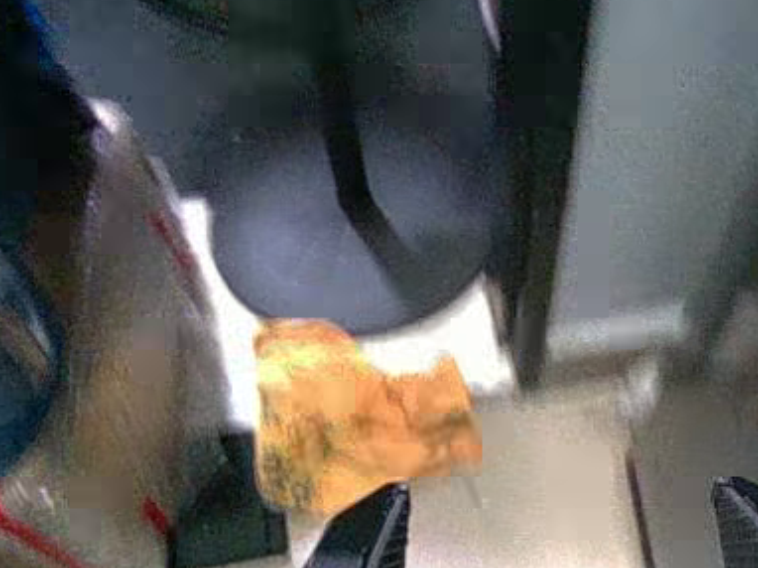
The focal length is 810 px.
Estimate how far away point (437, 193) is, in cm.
94.6
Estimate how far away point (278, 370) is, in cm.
78.2
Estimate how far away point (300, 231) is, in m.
0.908
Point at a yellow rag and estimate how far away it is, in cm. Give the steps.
Pixel: (360, 439)
Opposite edges: (254, 421), (472, 418)
Apparent span = √((472 - 254)² + (421 - 418)²) = 218 px
Physical span ≈ 21.7 cm
Depth = focal length × physical span / apparent span = 810 × 21.7 / 218 = 80.6 cm
